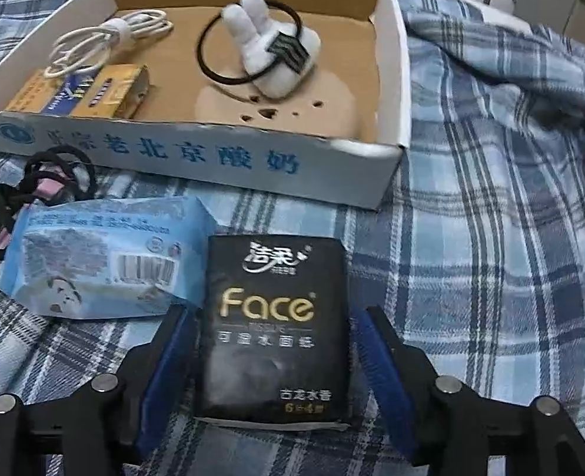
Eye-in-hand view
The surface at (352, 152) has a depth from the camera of 4.9 in.
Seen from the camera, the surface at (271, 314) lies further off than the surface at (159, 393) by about 1.3 in.
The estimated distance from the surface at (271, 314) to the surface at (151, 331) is 2.0 in.
